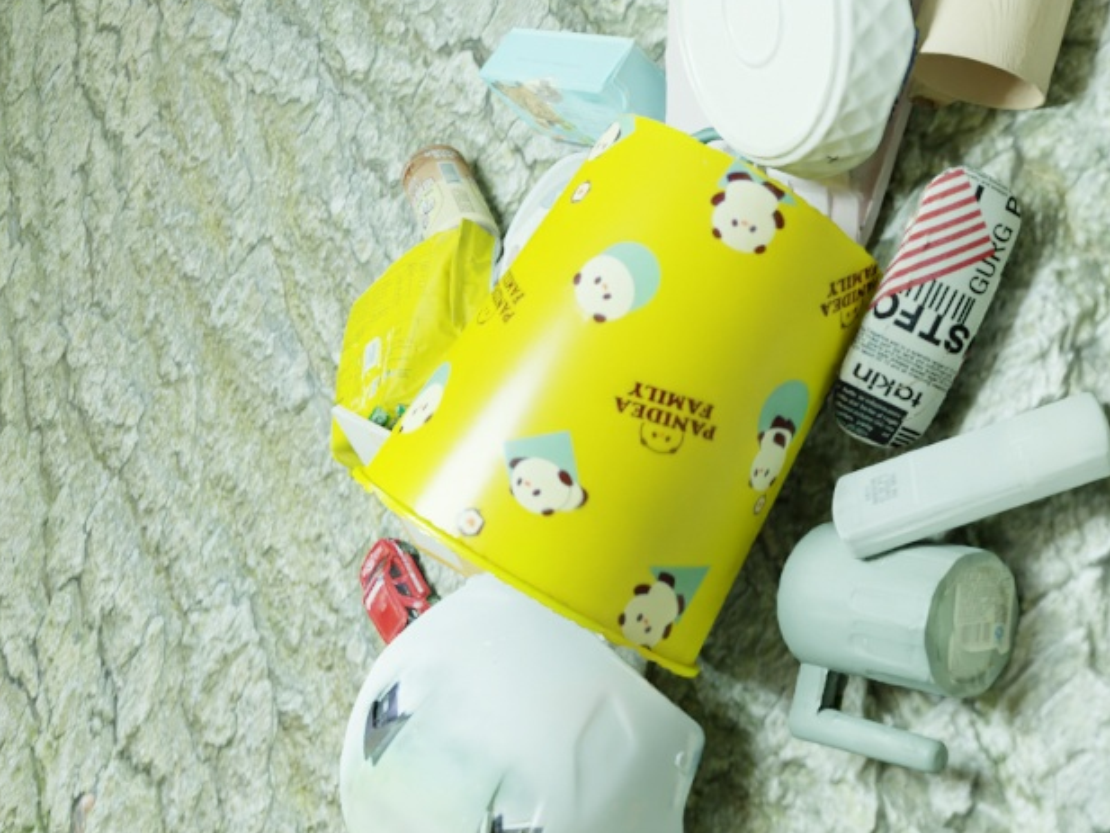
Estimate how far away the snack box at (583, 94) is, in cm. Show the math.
Endpoints: (479, 75), (665, 93)
Real span: about 13.9 cm
Span in pixels = sqrt((665 - 479)^2 + (93 - 75)^2) = 187 px
Focal length: about 1650 px
Distance = focal length * real span / span in pixels = 1650 * 13.9 / 187 = 122.6 cm
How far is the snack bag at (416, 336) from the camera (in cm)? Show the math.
Endpoints: (475, 222), (345, 407)
Real span: about 17.7 cm
Span in pixels = sqrt((475 - 345)^2 + (407 - 222)^2) = 226 px
Distance = focal length * real span / span in pixels = 1650 * 17.7 / 226 = 129.2 cm
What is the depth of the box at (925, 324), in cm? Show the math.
Endpoints: (989, 177), (866, 444)
Real span: about 16.8 cm
Span in pixels = sqrt((989 - 866)^2 + (444 - 177)^2) = 294 px
Distance = focal length * real span / span in pixels = 1650 * 16.8 / 294 = 94.3 cm
